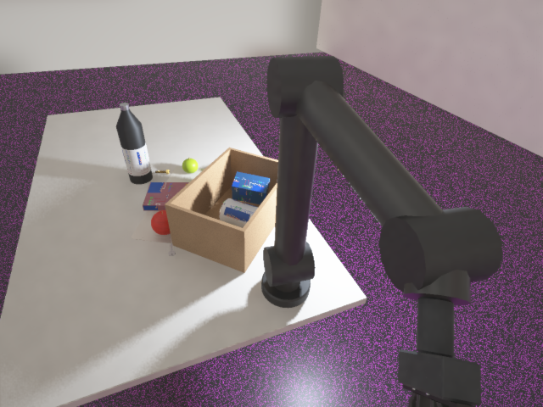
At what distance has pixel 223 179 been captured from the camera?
126.4 cm

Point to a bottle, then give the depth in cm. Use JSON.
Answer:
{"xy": [133, 146], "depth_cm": 123.3}

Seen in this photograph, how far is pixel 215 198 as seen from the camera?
1.252m

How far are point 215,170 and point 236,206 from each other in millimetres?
168

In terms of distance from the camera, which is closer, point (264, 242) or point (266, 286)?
point (266, 286)

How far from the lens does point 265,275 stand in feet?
3.164

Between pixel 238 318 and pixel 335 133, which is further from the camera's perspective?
pixel 238 318

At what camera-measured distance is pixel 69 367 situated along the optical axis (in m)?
0.776

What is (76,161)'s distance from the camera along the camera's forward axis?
1.444 meters

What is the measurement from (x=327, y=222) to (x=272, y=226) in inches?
52.37

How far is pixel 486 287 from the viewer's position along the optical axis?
6.658 ft

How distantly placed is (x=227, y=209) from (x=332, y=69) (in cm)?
63.0

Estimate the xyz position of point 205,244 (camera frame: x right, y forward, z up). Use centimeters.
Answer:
(-19.7, 101.0, -12.3)

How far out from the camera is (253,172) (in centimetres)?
126.3

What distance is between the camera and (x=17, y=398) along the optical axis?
2.365 ft

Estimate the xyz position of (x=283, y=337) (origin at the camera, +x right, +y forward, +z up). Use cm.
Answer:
(6.3, 171.6, -68.4)

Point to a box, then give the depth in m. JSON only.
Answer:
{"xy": [249, 188], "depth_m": 1.102}

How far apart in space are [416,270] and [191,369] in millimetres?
1444

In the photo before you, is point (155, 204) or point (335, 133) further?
point (155, 204)
